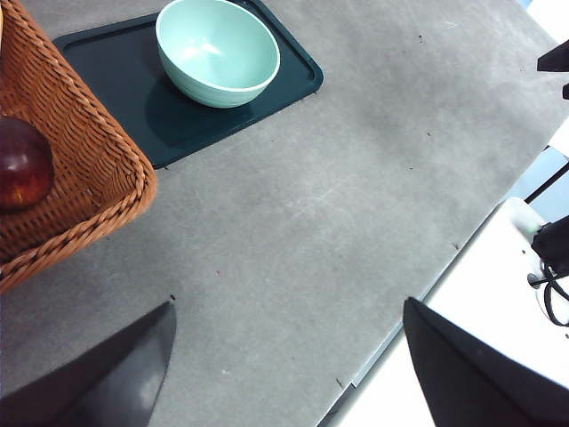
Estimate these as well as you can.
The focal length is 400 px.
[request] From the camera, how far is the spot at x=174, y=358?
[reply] The depth is 31.1 cm.
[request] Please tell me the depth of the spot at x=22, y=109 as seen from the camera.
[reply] Close to 34.1 cm.
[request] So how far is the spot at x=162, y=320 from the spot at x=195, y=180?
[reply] ~28.6 cm
